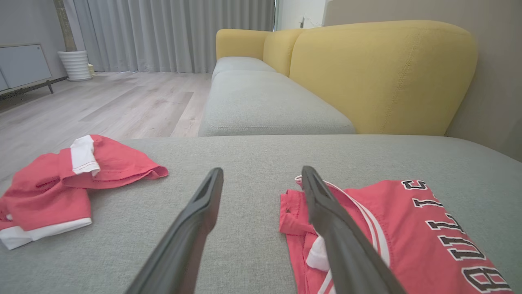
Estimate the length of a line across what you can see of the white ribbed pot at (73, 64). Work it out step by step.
Physical size ~ 28.8 cm
Edges: (64, 67), (87, 62)
Size in the image = sqrt((87 - 64)**2 + (67 - 62)**2) = 24 px
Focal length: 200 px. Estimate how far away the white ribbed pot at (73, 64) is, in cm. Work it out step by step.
Depth = focal length * physical size / size in the image = 200 * 28.8 / 24 = 240.0 cm
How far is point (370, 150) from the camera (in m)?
0.426
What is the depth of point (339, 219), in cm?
7.2
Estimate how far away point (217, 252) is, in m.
0.217
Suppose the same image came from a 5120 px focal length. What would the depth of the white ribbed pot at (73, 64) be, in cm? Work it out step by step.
Depth = focal length * physical size / size in the image = 5120 * 28.8 / 24 = 6144.0 cm
